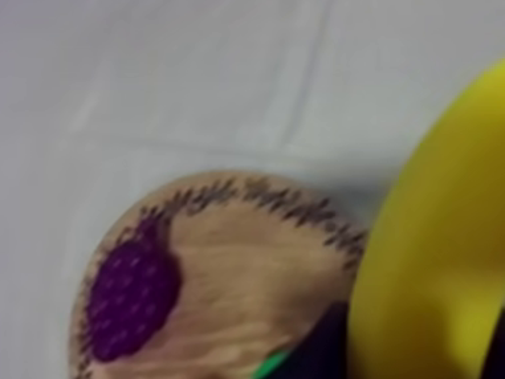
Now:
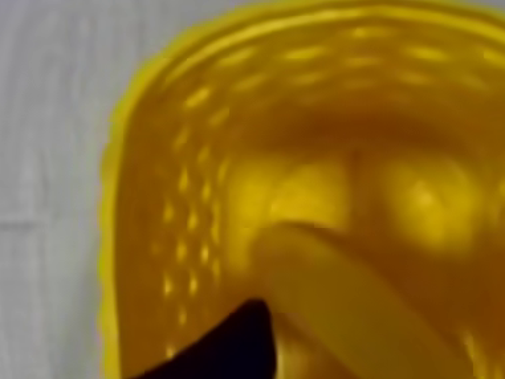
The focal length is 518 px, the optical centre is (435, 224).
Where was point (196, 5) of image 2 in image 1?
out of view
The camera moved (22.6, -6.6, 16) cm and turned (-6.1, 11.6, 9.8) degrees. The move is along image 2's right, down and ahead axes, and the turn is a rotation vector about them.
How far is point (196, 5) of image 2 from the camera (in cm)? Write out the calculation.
Same point in image 1: out of view, so can't triangulate
Estimated depth ≈ 25.0 cm
